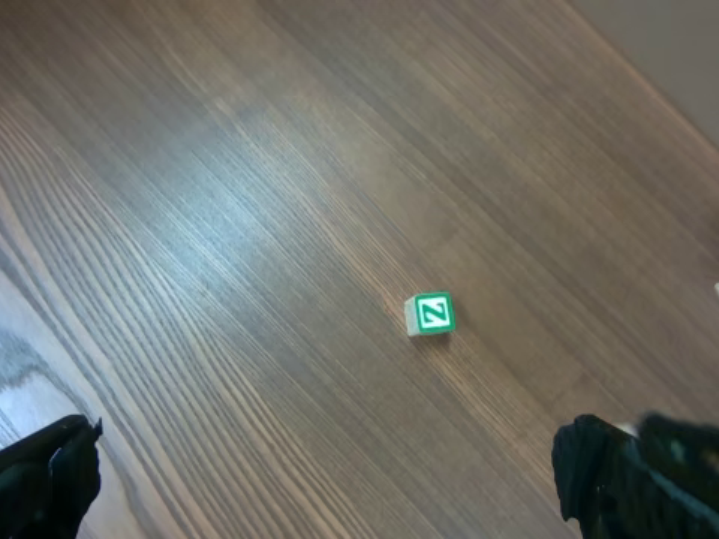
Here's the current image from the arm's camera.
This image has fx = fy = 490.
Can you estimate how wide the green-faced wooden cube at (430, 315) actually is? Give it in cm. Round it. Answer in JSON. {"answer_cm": 4}
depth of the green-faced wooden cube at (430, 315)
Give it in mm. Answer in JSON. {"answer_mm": 382}
